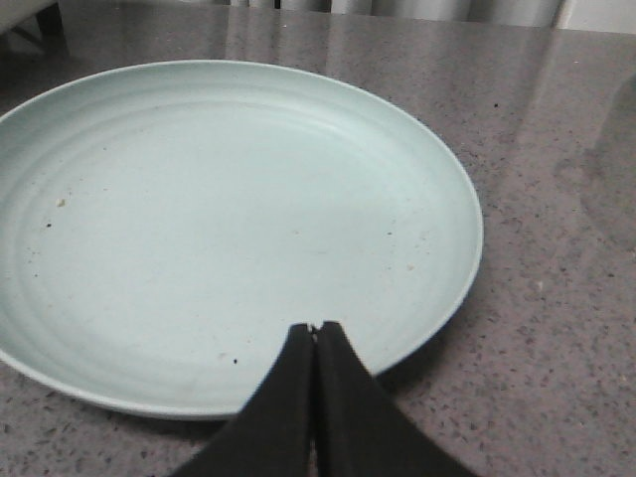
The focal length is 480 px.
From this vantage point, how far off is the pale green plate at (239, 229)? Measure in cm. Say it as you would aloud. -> Twenty-one centimetres.
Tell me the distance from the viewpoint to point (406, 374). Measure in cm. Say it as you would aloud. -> Sixteen centimetres.
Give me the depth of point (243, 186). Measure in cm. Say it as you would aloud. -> Twenty-four centimetres.
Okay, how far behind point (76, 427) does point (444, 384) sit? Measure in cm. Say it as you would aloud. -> Two centimetres.
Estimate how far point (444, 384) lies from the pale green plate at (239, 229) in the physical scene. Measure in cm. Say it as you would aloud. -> Eleven centimetres.
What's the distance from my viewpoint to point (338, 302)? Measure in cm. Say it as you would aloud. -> Eighteen centimetres.
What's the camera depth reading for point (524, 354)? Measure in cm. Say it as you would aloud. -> Eighteen centimetres.
